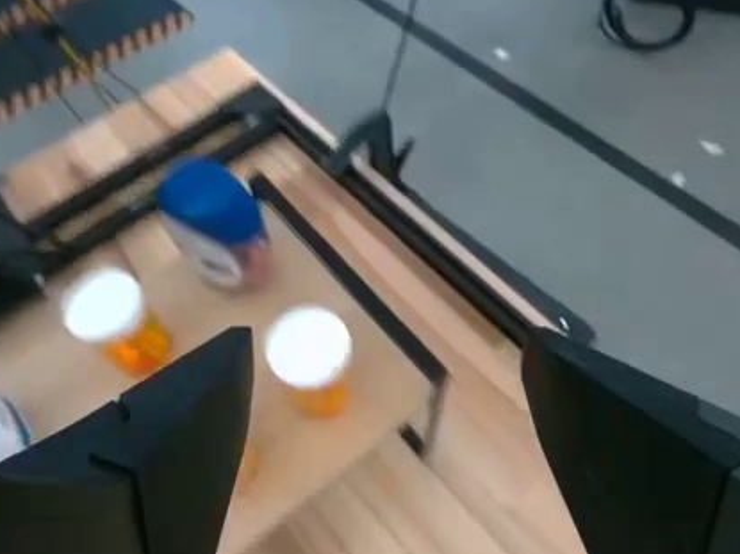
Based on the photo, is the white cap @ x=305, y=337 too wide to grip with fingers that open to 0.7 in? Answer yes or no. Yes
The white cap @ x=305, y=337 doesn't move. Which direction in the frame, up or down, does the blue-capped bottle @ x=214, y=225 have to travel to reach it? down
